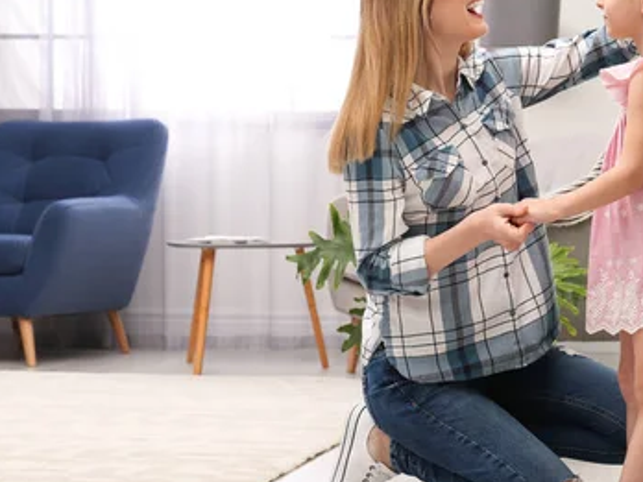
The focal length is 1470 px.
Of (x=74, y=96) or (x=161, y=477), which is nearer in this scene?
(x=161, y=477)

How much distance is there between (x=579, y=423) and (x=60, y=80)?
402 centimetres

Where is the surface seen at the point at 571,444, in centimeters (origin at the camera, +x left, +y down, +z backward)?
(-39, 32, -231)

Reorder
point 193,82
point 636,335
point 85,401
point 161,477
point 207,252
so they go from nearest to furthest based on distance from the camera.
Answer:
point 636,335 < point 161,477 < point 85,401 < point 207,252 < point 193,82

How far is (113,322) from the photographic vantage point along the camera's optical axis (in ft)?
18.5

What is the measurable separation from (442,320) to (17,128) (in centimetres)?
385

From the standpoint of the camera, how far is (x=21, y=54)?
19.6ft

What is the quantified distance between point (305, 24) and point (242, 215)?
2.56 feet

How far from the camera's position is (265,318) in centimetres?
576

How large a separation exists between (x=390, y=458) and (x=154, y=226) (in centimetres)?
365

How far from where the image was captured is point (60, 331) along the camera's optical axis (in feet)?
19.5

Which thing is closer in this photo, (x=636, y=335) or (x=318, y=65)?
(x=636, y=335)

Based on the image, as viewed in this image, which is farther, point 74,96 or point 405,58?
point 74,96

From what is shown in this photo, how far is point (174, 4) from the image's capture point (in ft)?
19.0

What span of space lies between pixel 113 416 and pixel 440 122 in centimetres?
181

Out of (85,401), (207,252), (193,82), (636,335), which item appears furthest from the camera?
(193,82)

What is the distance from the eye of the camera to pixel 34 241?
5110mm

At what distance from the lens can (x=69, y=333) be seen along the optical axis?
5.94 metres

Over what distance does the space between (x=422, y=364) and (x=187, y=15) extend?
3798 millimetres

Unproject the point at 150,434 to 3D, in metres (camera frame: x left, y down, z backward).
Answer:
(0.40, 0.45, -3.47)

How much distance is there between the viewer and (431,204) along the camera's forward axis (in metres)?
2.23

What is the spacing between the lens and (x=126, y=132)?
18.3ft

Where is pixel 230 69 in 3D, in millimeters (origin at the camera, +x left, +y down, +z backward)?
(356, -670, -5758)
